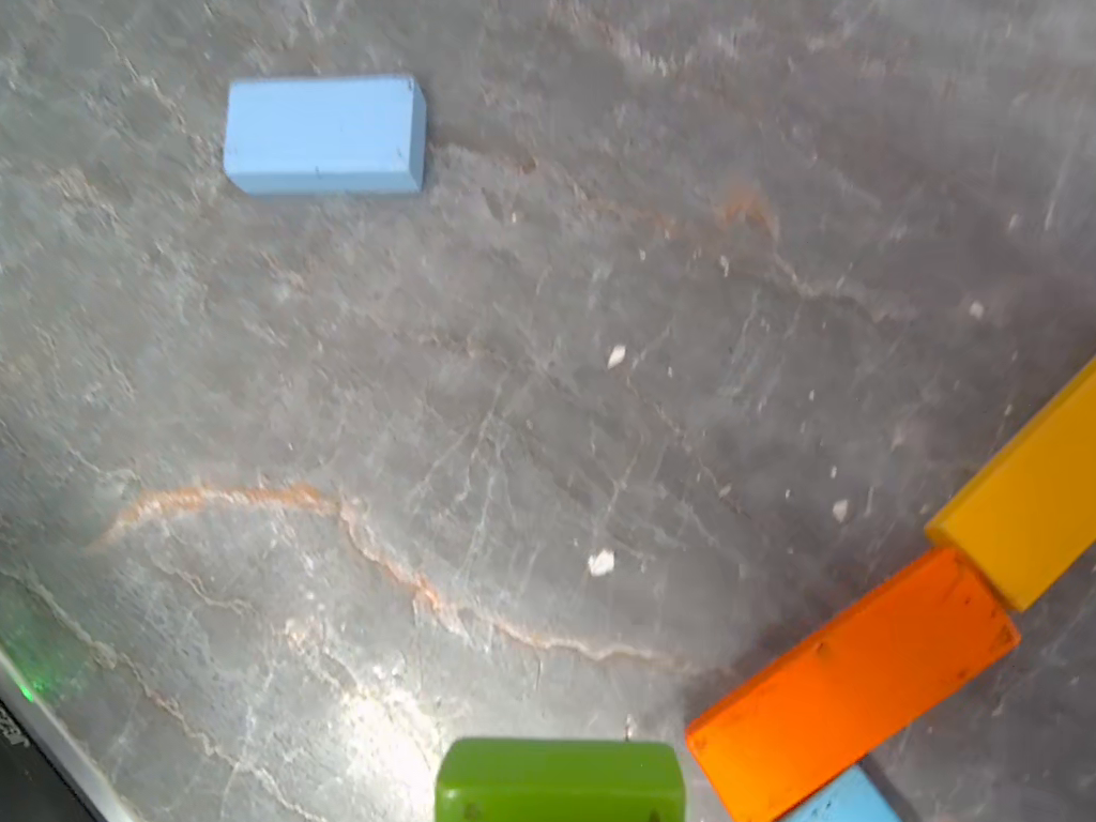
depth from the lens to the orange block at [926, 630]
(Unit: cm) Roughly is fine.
approximately 19cm
